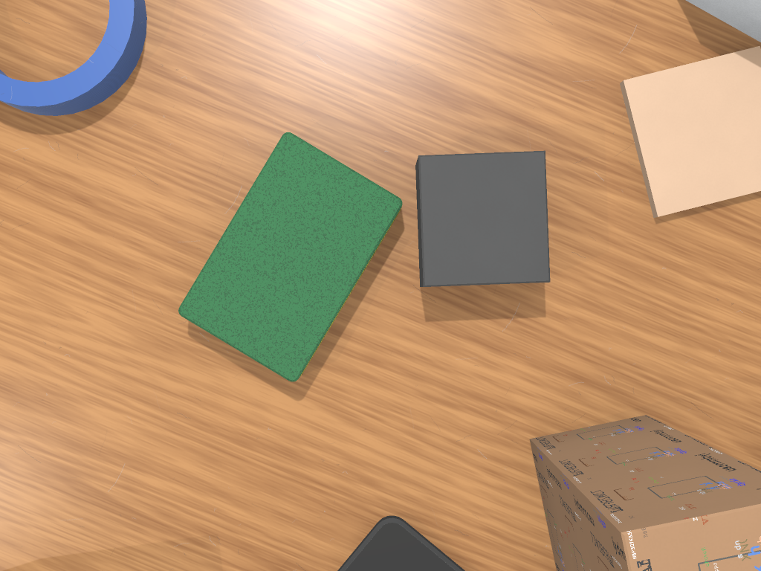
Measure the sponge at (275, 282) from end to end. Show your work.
True span ≈ 10.7 cm
Endpoints: (236, 348), (345, 166)
Span in the image = √((345 − 236)² + (348 − 166)²) = 212 px
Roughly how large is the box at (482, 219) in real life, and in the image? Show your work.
True span ≈ 6.4 cm
Endpoints: (480, 153), (485, 284)
Span in the image = √((485 − 480)² + (284 − 153)²) = 131 px
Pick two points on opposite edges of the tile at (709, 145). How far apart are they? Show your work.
True span ≈ 7.4 cm
Endpoints: (689, 64), (723, 199)
Span in the image = √((723 − 689)² + (199 − 64)²) = 139 px
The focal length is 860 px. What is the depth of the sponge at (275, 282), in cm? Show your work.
Distance = focal length × true span / span in the image = 860 × 10.7 / 212 = 43.4 cm
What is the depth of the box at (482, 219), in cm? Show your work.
Distance = focal length × true span / span in the image = 860 × 6.4 / 131 = 42.0 cm
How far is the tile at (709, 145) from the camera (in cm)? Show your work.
Distance = focal length × true span / span in the image = 860 × 7.4 / 139 = 45.8 cm
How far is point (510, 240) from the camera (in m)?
0.422
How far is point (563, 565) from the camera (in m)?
0.429
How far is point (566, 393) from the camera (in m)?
0.459
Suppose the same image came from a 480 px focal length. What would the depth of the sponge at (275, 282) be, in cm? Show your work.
Distance = focal length × true span / span in the image = 480 × 10.7 / 212 = 24.2 cm
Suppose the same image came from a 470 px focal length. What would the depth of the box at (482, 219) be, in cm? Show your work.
Distance = focal length × true span / span in the image = 470 × 6.4 / 131 = 23.0 cm
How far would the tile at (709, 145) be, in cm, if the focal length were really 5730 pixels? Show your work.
Distance = focal length × true span / span in the image = 5730 × 7.4 / 139 = 305.1 cm
